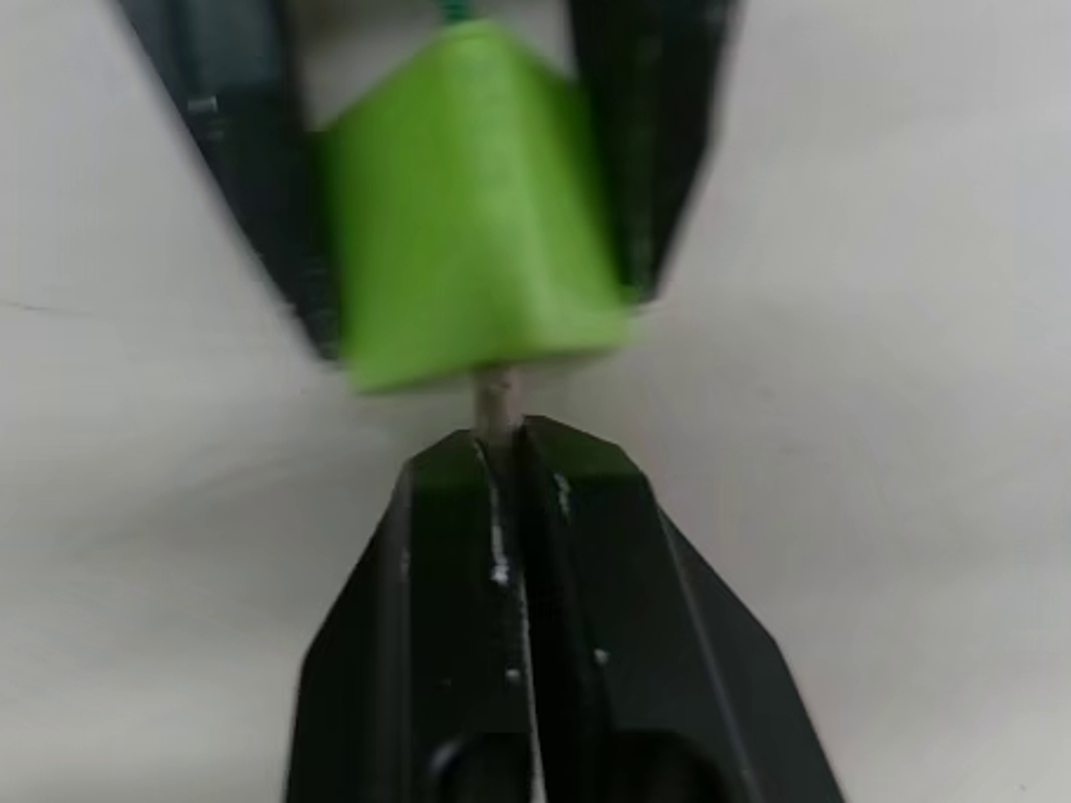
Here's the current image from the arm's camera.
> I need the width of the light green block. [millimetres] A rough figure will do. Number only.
25
